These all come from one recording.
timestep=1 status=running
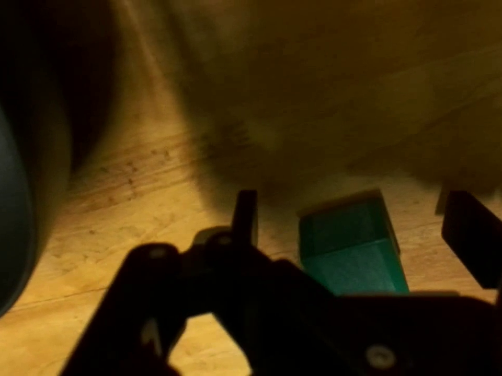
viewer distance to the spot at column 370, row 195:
0.16 metres
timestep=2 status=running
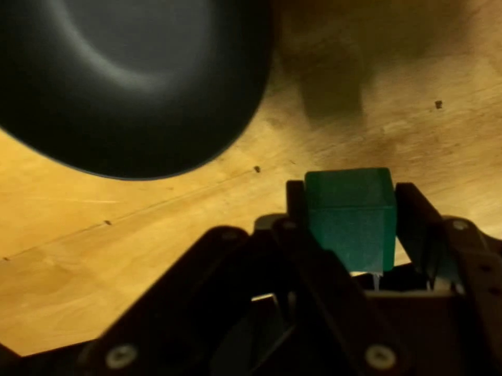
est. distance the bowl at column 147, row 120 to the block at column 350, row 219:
0.17 metres
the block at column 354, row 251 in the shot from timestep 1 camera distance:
0.15 metres
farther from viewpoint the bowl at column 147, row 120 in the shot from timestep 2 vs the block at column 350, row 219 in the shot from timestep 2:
The bowl
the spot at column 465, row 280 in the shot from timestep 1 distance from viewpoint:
0.19 metres
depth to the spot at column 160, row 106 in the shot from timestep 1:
0.15 metres
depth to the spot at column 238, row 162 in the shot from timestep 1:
0.16 metres
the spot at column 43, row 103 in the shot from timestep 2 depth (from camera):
0.25 metres
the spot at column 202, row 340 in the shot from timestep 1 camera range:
0.24 metres
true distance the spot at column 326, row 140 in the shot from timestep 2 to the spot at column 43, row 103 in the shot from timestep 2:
0.19 metres
